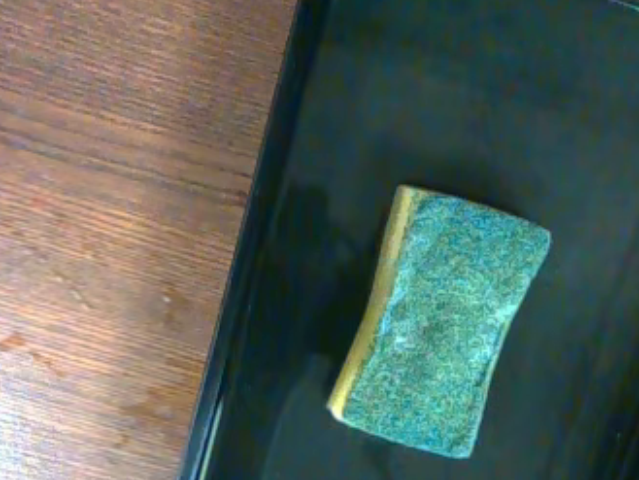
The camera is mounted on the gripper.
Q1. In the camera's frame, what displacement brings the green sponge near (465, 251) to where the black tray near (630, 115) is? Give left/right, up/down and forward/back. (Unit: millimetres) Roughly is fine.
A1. 70 to the right / 56 up / 17 forward

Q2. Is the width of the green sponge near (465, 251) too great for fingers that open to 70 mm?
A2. Nope

